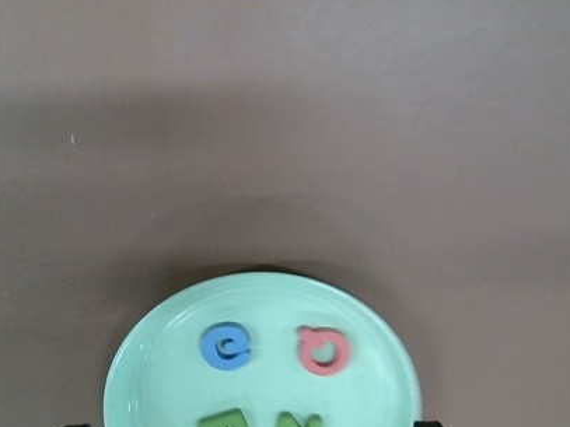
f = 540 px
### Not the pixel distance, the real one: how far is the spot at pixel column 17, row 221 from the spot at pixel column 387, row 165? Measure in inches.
8.9

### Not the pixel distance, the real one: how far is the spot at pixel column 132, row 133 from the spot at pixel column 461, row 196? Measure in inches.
7.8

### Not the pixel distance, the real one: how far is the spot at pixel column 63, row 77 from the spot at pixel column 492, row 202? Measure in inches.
10.3

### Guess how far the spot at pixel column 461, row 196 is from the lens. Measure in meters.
0.328

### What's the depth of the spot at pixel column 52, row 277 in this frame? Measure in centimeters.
33.9

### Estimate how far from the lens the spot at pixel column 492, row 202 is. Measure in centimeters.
32.9

